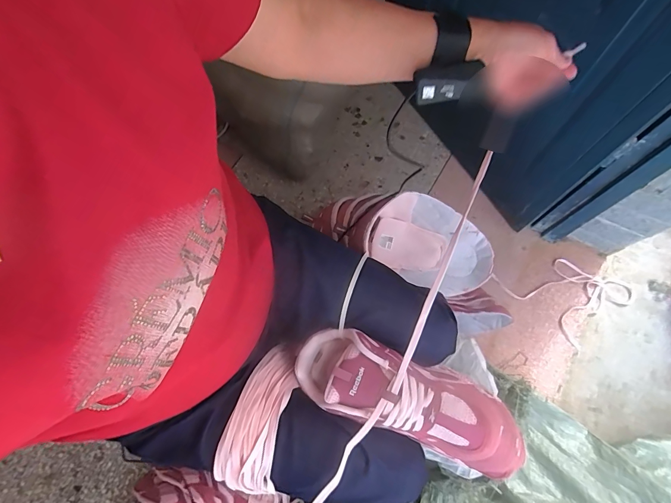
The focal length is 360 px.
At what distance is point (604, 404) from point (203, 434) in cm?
96.7

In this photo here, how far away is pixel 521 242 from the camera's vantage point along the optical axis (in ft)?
3.234

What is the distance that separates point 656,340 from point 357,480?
1.004m

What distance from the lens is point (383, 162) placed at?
1.060 metres

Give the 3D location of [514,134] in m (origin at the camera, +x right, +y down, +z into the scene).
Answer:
(0.365, -0.238, 0.734)

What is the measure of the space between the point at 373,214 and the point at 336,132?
613 millimetres

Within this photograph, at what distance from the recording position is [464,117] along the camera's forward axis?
3.244ft

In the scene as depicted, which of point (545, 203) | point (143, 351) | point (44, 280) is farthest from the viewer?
point (545, 203)

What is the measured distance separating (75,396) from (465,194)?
0.984 meters

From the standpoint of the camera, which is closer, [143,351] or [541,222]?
[143,351]

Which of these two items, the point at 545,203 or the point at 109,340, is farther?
the point at 545,203

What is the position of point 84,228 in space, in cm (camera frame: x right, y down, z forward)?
(-12.4, -1.1, 17.8)

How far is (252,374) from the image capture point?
461 mm

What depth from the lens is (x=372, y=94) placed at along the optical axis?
1123 mm

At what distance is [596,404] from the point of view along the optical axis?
0.894 meters

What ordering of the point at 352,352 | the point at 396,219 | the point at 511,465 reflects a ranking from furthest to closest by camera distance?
the point at 396,219 > the point at 511,465 > the point at 352,352

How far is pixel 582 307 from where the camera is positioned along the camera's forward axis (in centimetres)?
93.3

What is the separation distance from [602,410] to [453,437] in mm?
719

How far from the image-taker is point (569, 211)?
86.4 centimetres

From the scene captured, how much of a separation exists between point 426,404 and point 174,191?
1.207 ft

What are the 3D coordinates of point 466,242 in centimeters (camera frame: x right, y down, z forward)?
(23.2, -1.5, 63.8)

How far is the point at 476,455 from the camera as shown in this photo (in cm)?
43.2
